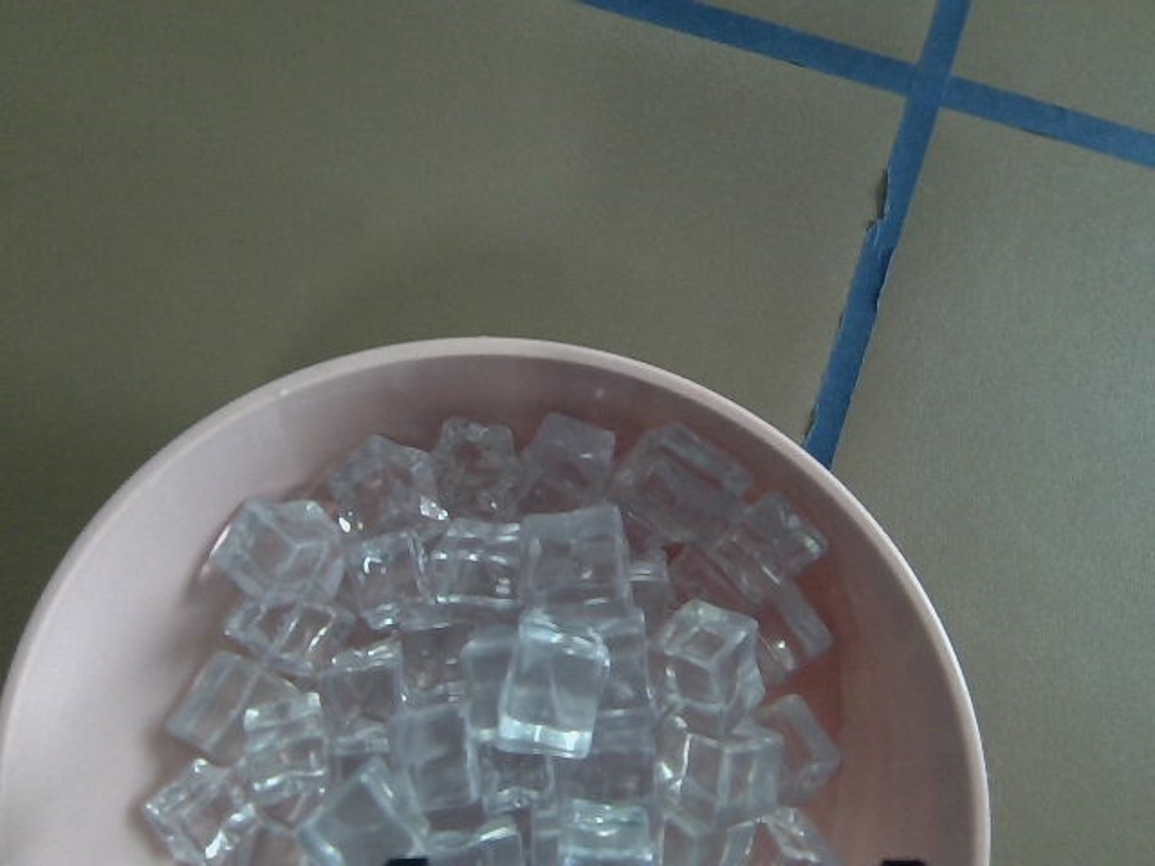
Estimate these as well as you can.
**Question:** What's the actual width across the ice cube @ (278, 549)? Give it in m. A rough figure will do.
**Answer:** 0.03 m

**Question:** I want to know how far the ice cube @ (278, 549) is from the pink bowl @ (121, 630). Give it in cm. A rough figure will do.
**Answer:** 4 cm

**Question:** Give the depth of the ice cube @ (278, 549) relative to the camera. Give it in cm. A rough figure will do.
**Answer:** 21 cm

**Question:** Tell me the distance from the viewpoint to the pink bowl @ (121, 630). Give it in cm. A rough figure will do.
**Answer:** 19 cm

